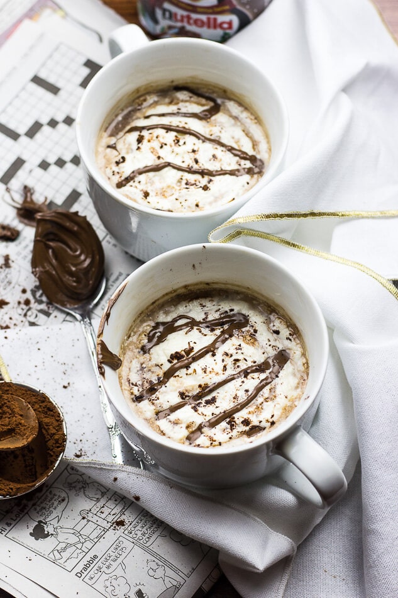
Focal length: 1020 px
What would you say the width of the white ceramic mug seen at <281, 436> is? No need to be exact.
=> approx. 96 mm
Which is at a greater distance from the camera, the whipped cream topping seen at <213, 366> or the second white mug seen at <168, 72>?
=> the second white mug
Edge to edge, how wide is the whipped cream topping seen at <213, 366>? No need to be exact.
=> approx. 82 mm
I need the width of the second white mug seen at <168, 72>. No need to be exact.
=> approx. 102 mm
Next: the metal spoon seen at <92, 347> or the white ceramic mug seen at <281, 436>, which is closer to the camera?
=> the white ceramic mug
